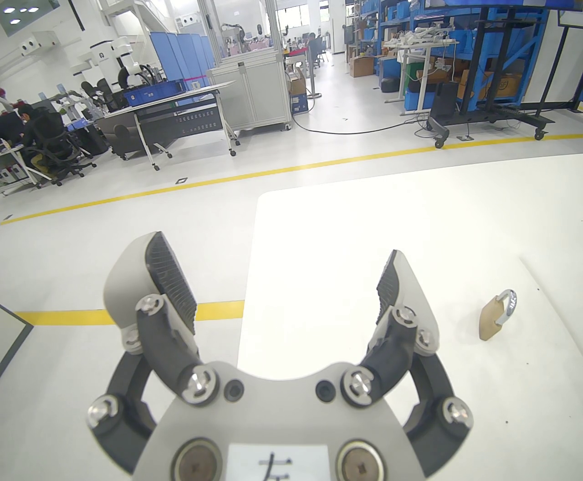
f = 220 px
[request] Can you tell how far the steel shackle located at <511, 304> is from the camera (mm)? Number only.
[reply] 206
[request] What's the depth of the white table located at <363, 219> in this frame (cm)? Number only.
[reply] 41
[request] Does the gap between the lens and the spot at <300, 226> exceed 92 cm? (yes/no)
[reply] No.
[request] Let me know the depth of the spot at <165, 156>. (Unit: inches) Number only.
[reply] 116
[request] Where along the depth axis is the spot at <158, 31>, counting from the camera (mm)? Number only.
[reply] 4240
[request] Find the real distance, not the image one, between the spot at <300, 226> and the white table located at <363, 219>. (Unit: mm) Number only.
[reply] 119
